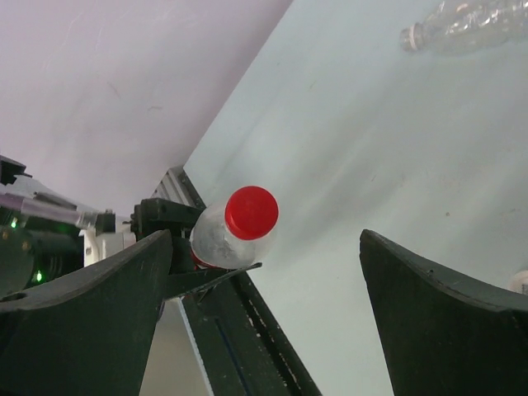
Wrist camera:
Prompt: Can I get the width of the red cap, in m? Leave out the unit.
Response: 0.032

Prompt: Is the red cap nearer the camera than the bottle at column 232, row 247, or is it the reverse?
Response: red cap

